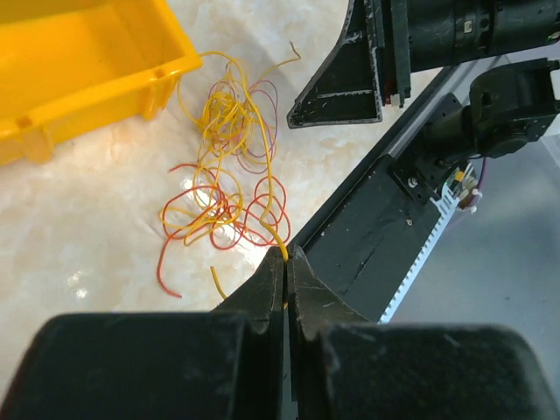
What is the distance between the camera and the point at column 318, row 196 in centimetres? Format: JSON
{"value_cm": 37.7}
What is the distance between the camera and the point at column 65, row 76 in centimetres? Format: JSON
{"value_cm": 27.7}
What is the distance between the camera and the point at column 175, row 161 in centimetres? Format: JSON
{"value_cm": 31.0}
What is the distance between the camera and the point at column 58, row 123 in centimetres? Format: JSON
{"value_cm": 22.5}
